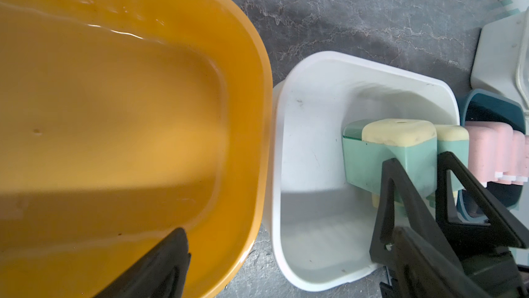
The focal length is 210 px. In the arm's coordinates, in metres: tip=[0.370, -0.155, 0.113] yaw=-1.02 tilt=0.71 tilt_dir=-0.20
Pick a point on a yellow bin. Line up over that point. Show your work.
Yellow bin: pixel (129, 70)
Spot straight below the gripper: (258, 214)
Offset right in the image ≈ -0.071 m
Offset up in the image ≈ 0.087 m
Image right, in the arm's axes = (cos(yaw), sin(yaw)) = (cos(-1.02), sin(-1.02)) = (0.523, -0.852)
Image up, in the arm's axes = (-sin(yaw), cos(yaw)) = (0.852, 0.523)
Move = offset right × image right + offset up × image up = -0.071 × (0.523, -0.852) + 0.087 × (0.852, 0.523) = (0.037, 0.106) m
Goal = tip + move = (0.370, -0.155) + (0.037, 0.106) = (0.407, -0.049) m
Distance to move = √(0.037² + 0.106²) = 0.112 m
Lined up to begin with (within 0.02 m)? 0.112 ≥ 0.02, so no
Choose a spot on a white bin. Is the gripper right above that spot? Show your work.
White bin: pixel (319, 213)
Spot straight below the gripper: (258, 214)
Offset right in the image ≈ 0.095 m
Offset up in the image ≈ -0.036 m
Image right, in the arm's axes = (cos(yaw), sin(yaw)) = (cos(-1.02), sin(-1.02)) = (0.523, -0.852)
Image up, in the arm's axes = (-sin(yaw), cos(yaw)) = (0.852, 0.523)
Move = offset right × image right + offset up × image up = 0.095 × (0.523, -0.852) + (-0.036) × (0.852, 0.523) = (0.019, -0.100) m
Goal = tip + move = (0.370, -0.155) + (0.019, -0.100) = (0.389, -0.255) m
Distance to move = √(0.019² + (-0.100)²) = 0.102 m
Lined up (within 0.02 m)? 0.102 ≥ 0.02, so no
